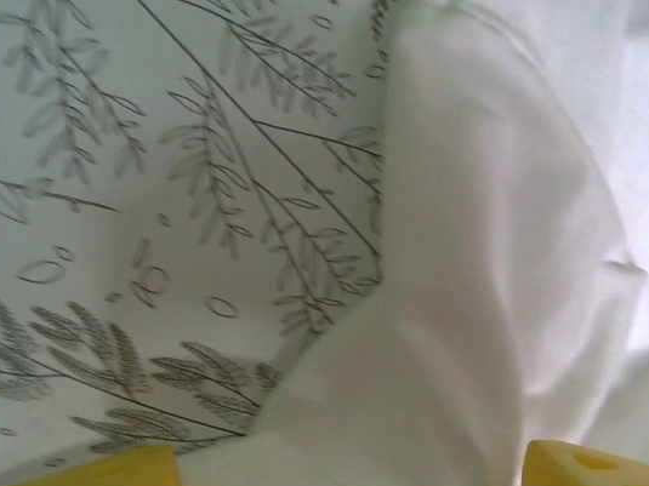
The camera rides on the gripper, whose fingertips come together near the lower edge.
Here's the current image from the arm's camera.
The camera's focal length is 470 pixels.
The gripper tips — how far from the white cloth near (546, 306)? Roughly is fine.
approx. 70 mm
